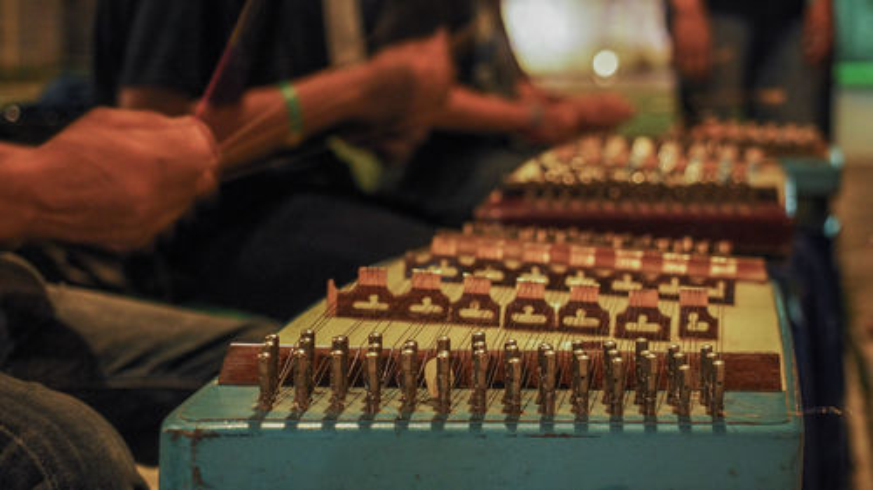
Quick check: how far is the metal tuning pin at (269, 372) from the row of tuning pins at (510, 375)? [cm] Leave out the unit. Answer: 11.7
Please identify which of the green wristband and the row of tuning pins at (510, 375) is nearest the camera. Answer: row of tuning pins
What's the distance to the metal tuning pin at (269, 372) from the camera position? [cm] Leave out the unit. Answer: 71.9
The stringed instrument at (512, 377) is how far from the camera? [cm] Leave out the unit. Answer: 71.6
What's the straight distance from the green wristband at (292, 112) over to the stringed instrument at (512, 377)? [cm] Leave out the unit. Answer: 50.4
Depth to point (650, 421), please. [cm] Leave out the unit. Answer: 70.5
